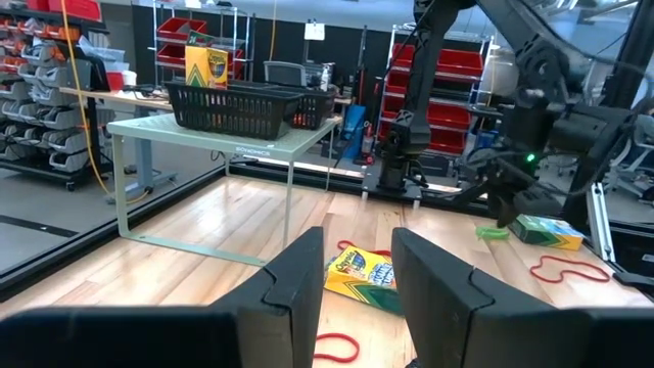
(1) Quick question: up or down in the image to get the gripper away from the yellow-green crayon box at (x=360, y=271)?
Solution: Up.
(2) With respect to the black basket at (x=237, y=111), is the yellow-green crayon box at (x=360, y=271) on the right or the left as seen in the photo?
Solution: Right.
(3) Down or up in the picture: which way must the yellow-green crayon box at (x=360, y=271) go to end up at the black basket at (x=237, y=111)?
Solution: Up.
